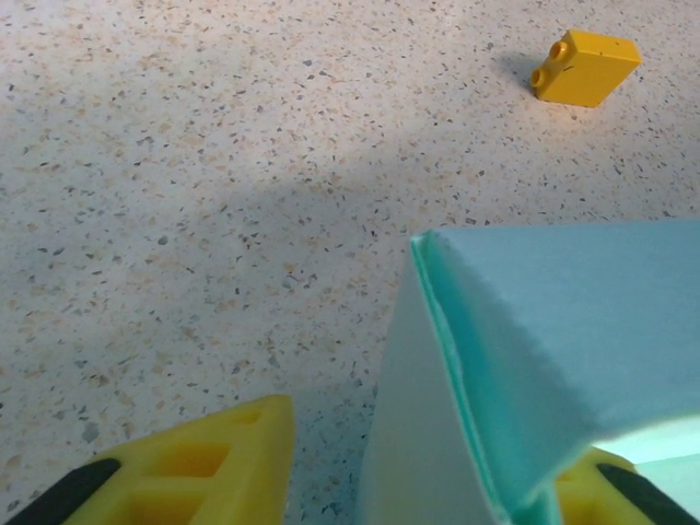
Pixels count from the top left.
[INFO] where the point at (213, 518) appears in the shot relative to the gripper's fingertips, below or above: Below.
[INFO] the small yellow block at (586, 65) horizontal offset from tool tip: Right: 11.2 centimetres.
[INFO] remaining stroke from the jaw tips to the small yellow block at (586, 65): 16.4 centimetres.
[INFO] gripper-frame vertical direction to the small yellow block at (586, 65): Up.
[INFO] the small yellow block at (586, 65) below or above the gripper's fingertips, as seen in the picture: Above.
